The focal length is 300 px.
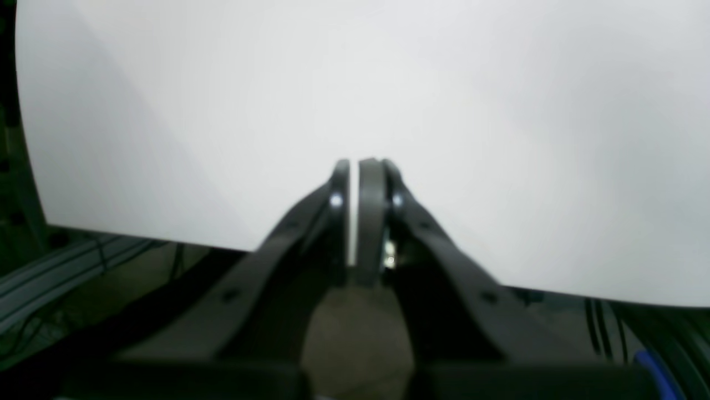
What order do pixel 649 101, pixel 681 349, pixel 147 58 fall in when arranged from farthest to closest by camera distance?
1. pixel 681 349
2. pixel 147 58
3. pixel 649 101

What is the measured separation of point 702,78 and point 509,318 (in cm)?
14.2

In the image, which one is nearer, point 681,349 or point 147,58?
point 147,58

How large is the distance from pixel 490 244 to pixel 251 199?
0.450ft

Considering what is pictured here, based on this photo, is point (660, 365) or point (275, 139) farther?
point (660, 365)

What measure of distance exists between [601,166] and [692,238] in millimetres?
54

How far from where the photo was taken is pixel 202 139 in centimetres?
17.7

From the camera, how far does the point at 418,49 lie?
0.14m

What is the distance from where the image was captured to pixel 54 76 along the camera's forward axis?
19.0 centimetres

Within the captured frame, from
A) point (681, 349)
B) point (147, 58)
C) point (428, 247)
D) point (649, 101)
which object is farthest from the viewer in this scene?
point (681, 349)

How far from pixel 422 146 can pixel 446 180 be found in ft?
0.07

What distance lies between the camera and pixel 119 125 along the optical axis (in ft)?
0.62

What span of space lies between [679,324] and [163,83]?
45.3 cm

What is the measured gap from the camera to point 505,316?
61 mm

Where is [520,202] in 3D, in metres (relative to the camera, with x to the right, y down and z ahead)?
(0.078, 0.000, 0.148)

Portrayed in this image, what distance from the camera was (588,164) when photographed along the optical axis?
0.14 metres

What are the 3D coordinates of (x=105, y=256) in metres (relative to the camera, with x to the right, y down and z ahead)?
(-0.449, 0.094, 0.524)

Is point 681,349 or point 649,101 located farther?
point 681,349

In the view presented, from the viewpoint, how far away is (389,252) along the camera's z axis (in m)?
0.11

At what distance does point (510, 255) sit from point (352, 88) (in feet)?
0.38

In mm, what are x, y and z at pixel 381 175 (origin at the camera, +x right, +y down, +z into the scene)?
(7, -10, 107)

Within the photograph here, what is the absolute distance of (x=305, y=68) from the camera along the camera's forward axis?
0.15 metres

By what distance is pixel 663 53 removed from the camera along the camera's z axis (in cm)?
11.9
